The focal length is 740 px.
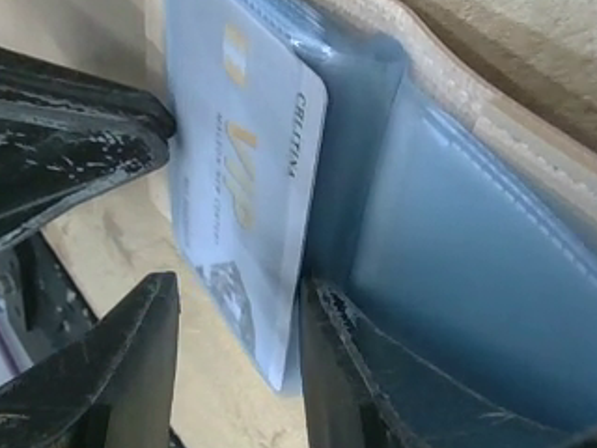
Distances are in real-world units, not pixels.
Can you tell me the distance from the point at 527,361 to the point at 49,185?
11.6 cm

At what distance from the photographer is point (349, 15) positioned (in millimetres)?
121

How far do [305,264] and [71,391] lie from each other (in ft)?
0.218

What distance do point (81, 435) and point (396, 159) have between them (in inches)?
2.61

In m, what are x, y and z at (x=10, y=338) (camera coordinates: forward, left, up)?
(0.481, 0.194, -0.077)

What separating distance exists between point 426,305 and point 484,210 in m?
0.022

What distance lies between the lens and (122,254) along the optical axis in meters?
0.268

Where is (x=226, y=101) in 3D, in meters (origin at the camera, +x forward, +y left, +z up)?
(0.145, 0.014, 0.024)

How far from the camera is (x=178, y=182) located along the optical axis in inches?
7.14

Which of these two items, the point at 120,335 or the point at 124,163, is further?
the point at 124,163

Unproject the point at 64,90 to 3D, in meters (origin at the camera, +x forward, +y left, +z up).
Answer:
(0.161, 0.053, 0.030)

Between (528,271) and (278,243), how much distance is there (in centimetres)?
5.5

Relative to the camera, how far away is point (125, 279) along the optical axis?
0.899 feet

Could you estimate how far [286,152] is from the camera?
0.132m

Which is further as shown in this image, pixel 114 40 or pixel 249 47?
pixel 114 40

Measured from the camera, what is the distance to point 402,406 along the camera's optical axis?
82mm

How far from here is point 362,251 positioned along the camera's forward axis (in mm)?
130

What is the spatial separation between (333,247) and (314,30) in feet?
0.131

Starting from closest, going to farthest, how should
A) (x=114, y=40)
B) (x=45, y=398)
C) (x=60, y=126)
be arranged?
1. (x=45, y=398)
2. (x=60, y=126)
3. (x=114, y=40)

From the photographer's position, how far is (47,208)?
175 mm

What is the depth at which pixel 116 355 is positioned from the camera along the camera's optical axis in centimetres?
9.5

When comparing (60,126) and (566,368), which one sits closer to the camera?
(566,368)

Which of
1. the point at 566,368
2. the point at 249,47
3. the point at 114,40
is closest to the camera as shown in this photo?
the point at 566,368
